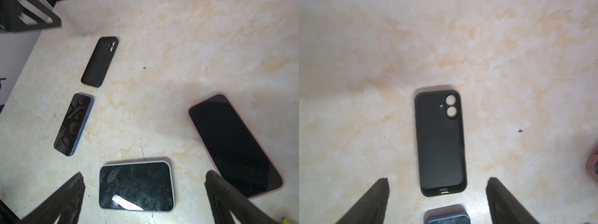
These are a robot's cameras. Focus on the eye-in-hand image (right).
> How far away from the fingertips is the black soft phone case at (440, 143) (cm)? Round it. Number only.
13
